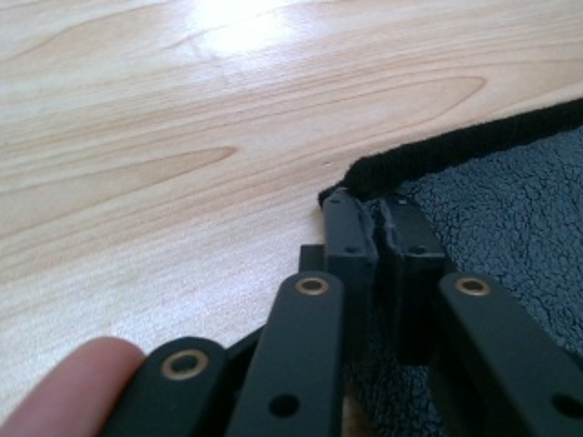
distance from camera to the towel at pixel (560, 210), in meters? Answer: 0.110 m
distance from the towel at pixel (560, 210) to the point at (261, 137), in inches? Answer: 3.7 in
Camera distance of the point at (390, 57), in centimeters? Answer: 14.8 cm
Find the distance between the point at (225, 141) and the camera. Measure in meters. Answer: 0.129 m
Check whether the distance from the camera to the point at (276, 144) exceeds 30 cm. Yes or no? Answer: no
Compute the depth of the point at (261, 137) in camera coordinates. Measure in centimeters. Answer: 13.1 cm
